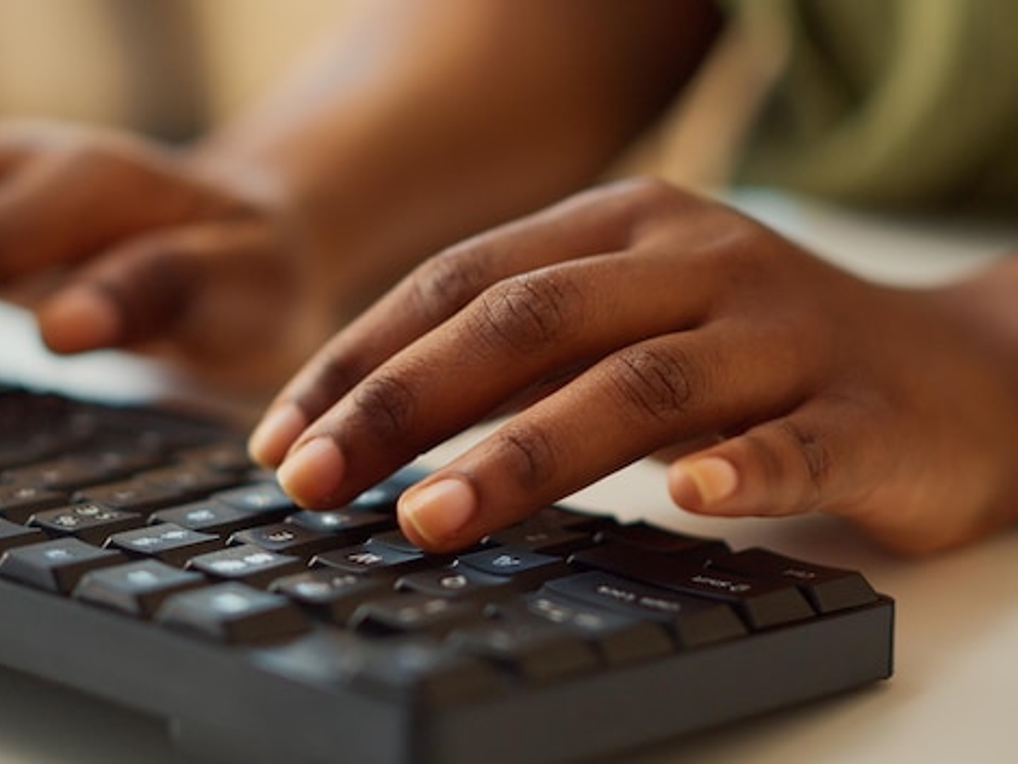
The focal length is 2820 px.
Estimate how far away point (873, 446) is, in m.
0.53
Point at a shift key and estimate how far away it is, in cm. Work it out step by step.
Location: (702, 582)
Edges: (576, 552), (812, 613)
Apparent size = √((812 - 576)² + (613 - 552)²) = 244 px
Physical size ≈ 4.0 cm
Depth = focal length × physical size / apparent size = 2820 × 4.0 / 244 = 46.2 cm
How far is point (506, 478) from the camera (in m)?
0.49
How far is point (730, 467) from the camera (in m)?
0.49
